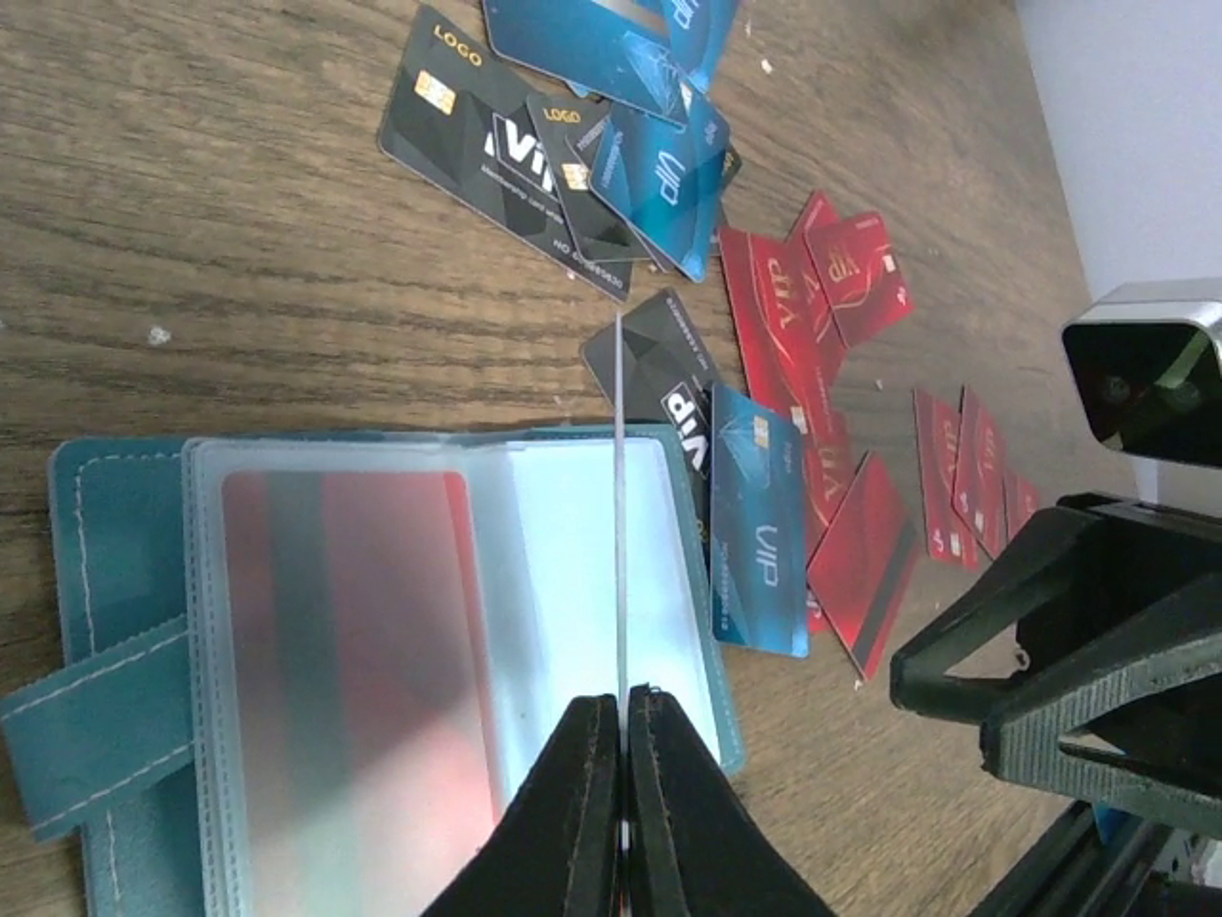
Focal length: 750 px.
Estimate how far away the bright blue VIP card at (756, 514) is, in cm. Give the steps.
Physical size ~ 8.5 cm
Edge pixels: (752, 402), (761, 649)
Size in pixels = sqrt((761 - 752)**2 + (649 - 402)**2) = 247 px
Depth = focal length * physical size / size in pixels = 750 * 8.5 / 247 = 25.8 cm
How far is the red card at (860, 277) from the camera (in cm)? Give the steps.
Physical size ~ 5.4 cm
Edge pixels: (841, 222), (880, 330)
Size in pixels = sqrt((880 - 841)**2 + (330 - 222)**2) = 115 px
Depth = focal length * physical size / size in pixels = 750 * 5.4 / 115 = 35.2 cm
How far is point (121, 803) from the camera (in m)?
0.116
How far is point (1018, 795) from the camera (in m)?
0.354
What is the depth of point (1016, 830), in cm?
34.6
